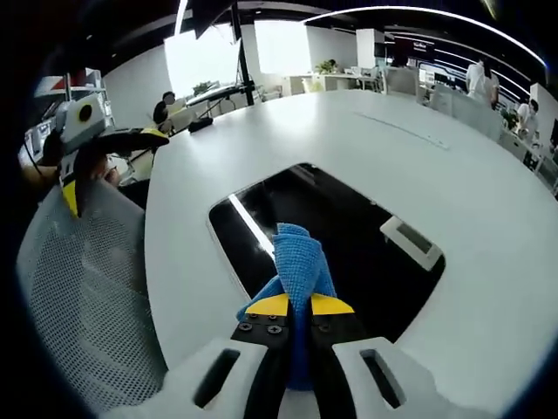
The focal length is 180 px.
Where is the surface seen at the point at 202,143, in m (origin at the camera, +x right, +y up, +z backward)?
(-0.228, 0.181, -0.422)

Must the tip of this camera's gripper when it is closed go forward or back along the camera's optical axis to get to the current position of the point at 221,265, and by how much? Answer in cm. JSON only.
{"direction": "forward", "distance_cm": 3.3}

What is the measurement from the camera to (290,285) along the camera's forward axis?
9.8cm

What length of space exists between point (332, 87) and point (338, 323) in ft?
13.291

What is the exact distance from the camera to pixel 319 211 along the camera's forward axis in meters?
0.189

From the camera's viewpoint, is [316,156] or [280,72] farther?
[280,72]

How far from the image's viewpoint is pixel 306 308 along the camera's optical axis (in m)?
0.090

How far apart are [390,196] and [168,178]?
0.390 metres

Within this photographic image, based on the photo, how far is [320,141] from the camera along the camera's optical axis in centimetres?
32.4

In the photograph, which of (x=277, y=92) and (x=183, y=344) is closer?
(x=183, y=344)

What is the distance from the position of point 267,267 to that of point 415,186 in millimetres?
216

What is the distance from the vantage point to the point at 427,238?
0.470 ft

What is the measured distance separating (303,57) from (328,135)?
5.118 m

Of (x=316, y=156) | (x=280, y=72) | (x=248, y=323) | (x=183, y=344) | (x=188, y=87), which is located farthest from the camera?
(x=280, y=72)

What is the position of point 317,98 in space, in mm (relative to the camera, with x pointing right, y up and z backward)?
(127, 509, -701)

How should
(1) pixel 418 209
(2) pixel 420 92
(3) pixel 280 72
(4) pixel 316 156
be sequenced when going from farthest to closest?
(3) pixel 280 72, (2) pixel 420 92, (4) pixel 316 156, (1) pixel 418 209

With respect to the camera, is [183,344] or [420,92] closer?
[183,344]

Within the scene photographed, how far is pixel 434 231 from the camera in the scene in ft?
0.495

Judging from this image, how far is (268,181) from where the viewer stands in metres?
0.242

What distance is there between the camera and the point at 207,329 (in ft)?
0.381

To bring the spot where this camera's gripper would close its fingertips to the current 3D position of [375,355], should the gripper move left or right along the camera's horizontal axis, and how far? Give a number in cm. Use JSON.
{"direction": "right", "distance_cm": 1.9}

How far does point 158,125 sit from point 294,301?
12.572ft

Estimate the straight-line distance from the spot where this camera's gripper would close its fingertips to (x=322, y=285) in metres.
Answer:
0.023

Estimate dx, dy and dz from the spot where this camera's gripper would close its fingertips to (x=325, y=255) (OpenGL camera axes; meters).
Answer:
(0.020, 0.019, -0.023)

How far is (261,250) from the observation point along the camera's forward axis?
0.536ft

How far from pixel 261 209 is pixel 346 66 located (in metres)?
5.696

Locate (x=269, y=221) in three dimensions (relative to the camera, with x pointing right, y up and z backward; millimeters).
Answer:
(-20, -9, -188)
